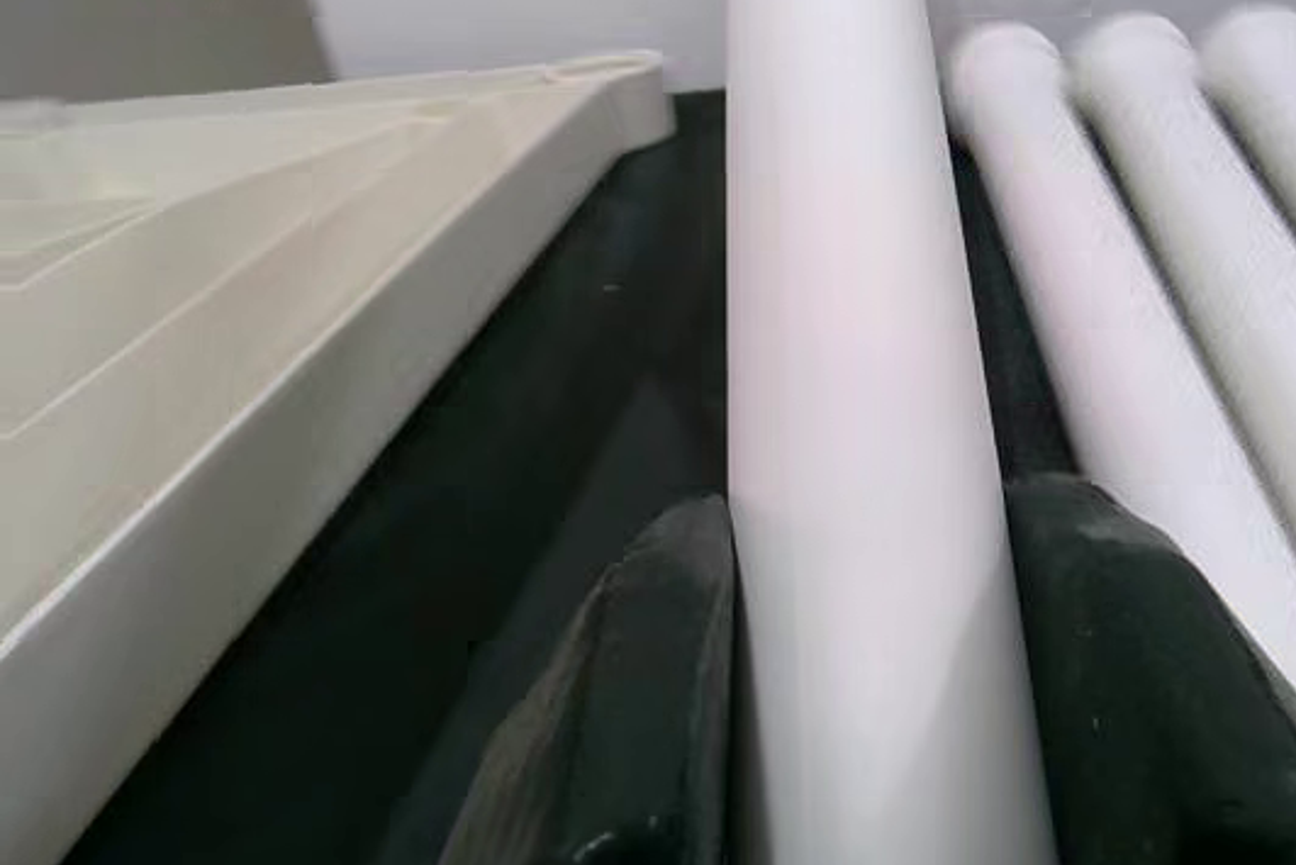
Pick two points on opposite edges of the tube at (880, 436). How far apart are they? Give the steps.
Physical span ≈ 2.5 cm
Endpoints: (729, 442), (990, 432)
Span in the image = sqrt((990 - 729)^2 + (442 - 432)^2) = 261 px
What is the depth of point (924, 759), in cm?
7.3
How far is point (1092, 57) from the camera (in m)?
0.334
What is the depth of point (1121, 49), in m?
0.331
